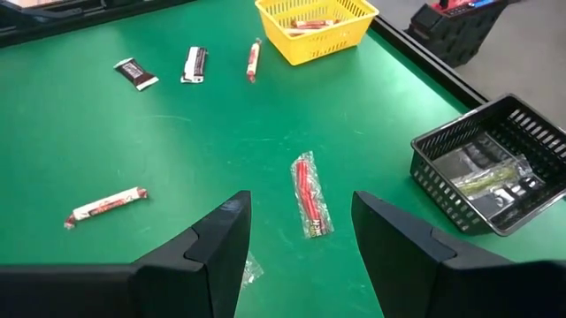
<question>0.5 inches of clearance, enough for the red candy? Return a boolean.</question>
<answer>False</answer>
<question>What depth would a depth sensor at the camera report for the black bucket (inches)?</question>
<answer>12.7 inches or so.</answer>
